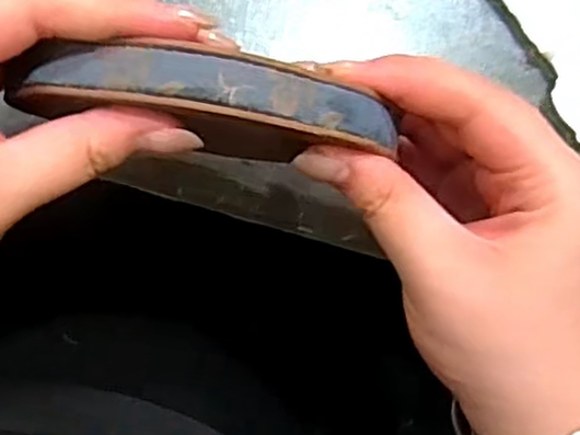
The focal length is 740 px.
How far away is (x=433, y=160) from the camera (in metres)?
0.288

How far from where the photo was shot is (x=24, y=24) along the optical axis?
200 mm

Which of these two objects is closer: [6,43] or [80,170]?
[6,43]

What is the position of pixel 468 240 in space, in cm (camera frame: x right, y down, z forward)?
(5.8, 0.8, 24.4)

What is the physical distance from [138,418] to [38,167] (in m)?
0.174

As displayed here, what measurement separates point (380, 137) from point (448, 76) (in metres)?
0.027

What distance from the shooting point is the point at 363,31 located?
0.355 m

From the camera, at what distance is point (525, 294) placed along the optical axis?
0.241 m

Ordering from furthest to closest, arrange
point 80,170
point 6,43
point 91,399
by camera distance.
point 91,399 → point 80,170 → point 6,43

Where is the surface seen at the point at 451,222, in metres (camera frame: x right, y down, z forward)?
(0.052, 0.003, 0.246)

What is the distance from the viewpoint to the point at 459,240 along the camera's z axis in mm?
244

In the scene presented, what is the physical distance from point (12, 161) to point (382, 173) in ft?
0.377

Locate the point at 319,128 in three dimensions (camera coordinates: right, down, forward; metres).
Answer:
(0.008, -0.026, 0.224)

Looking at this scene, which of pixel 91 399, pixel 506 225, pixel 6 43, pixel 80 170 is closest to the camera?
pixel 6 43

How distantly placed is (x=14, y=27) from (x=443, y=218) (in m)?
0.142

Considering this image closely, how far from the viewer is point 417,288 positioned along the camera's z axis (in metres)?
0.251

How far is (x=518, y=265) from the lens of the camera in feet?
0.788

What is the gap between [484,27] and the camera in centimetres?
35.7

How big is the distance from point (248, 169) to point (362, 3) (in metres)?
0.093

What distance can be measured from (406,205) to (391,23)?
0.140 meters

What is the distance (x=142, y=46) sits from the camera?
21.4 centimetres

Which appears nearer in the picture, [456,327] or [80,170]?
[80,170]

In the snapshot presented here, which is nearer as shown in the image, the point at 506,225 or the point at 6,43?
the point at 6,43
